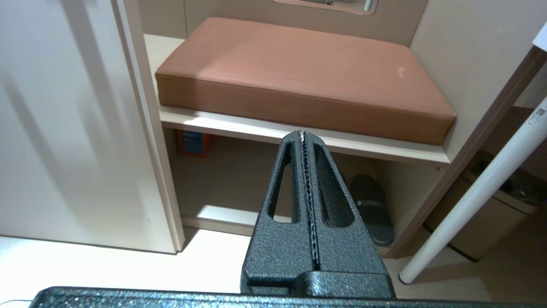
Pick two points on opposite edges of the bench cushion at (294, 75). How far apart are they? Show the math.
Physical span ~ 66.5 cm
Edges: (168, 57), (445, 98)
Span in pixels = sqrt((445 - 168)**2 + (98 - 57)**2) = 280 px
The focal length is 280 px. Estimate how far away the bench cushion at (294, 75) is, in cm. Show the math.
Depth = focal length * physical span / span in pixels = 280 * 66.5 / 280 = 66.5 cm
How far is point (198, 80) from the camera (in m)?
0.61
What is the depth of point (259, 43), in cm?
77.4
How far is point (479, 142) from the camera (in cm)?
57.4
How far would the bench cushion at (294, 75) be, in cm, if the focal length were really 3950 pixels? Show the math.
Depth = focal length * physical span / span in pixels = 3950 * 66.5 / 280 = 938.1 cm
